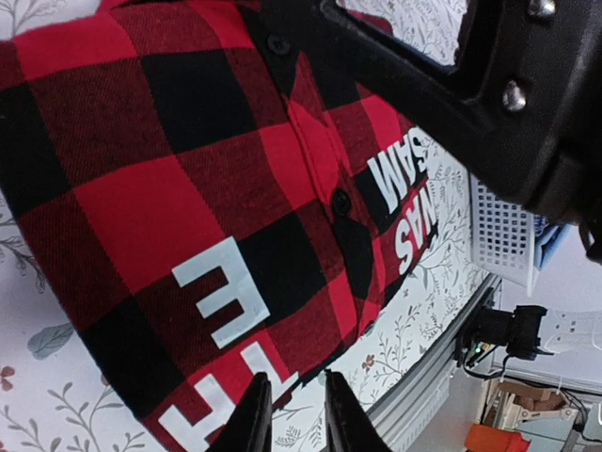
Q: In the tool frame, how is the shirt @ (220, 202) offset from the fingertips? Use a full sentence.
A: Go 1.2 inches to the left, 1.7 inches up and 1.9 inches forward.
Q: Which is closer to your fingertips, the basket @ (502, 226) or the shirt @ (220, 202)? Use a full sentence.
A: Given the basket @ (502, 226) and the shirt, the closer one to the gripper is the shirt.
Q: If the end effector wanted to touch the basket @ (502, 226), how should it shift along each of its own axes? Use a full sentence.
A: You'd move 11.2 inches to the right, 3.4 inches down and 11.3 inches forward.
